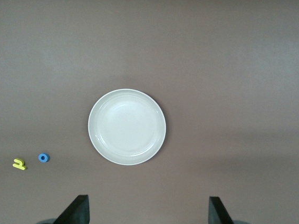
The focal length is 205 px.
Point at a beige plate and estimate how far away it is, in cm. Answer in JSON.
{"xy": [127, 126], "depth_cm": 54.2}
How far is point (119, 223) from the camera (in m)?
0.601
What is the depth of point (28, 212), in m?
0.597
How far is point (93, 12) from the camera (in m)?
0.496
